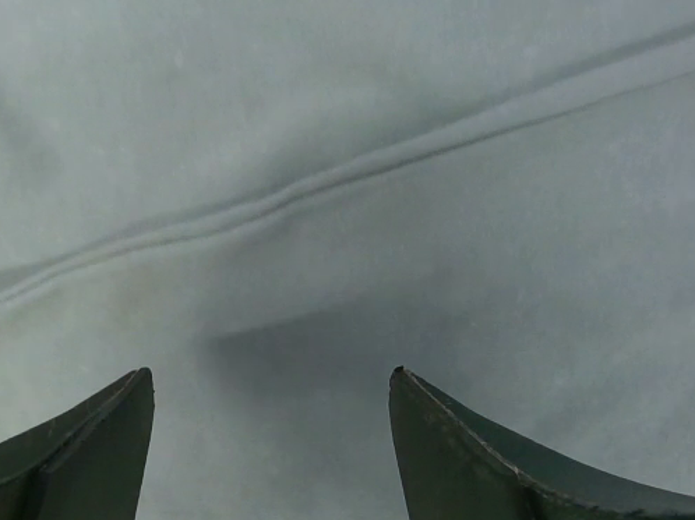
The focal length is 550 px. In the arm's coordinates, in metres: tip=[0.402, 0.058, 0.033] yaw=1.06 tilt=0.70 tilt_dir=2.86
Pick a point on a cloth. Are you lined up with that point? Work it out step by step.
Cloth: at (274, 190)
Spot straight below the gripper: (284, 361)
Offset right in the picture ~ -0.003 m
Offset up in the picture ~ 0.052 m
Picture right, in the arm's axes = (cos(yaw), sin(yaw)) = (cos(1.06), sin(1.06)) = (0.489, 0.872)
Picture up, in the arm's axes = (-sin(yaw), cos(yaw)) = (-0.872, 0.489)
Move = offset right * picture right + offset up * picture up = -0.003 * (0.489, 0.872) + 0.052 * (-0.872, 0.489) = (-0.047, 0.023) m
Target = tip + move = (0.402, 0.058) + (-0.047, 0.023) = (0.355, 0.081) m
Distance to move = sqrt((-0.047)**2 + 0.023**2) = 0.052 m
Lined up (within 0.02 m)? 0.052 >= 0.02, so no
